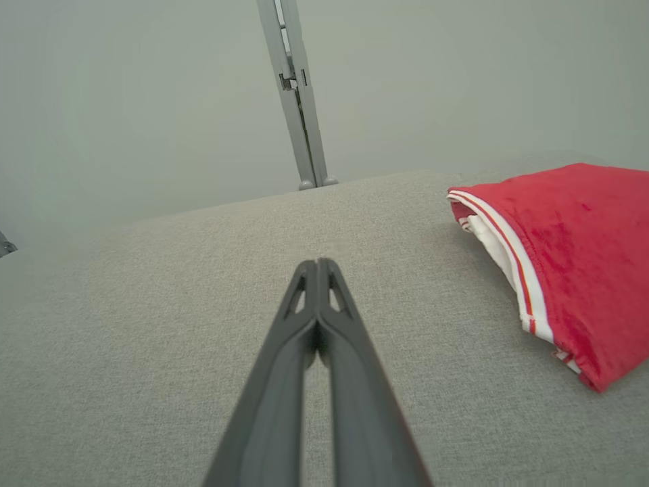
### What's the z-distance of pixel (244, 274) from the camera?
36 centimetres

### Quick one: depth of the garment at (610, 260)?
24 centimetres

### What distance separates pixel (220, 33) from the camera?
70 centimetres

